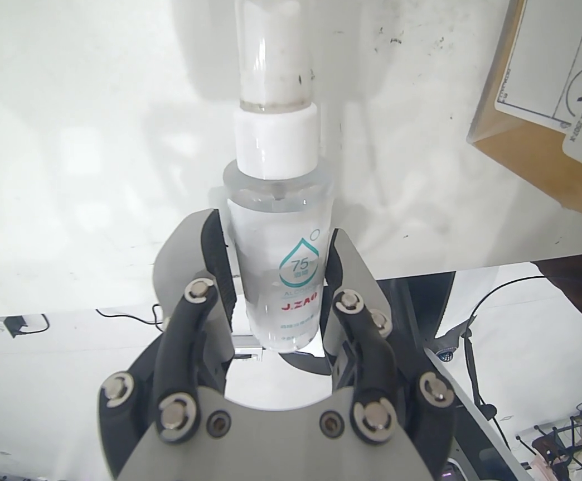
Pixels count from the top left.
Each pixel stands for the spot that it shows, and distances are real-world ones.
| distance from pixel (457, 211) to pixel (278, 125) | 4 inches. |
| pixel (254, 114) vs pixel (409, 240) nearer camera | Pixel (254, 114). |
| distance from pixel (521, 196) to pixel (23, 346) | 73 inches. |
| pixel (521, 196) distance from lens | 5 inches. |
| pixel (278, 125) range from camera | 3 inches. |
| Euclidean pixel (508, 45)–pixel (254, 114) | 4 inches. |
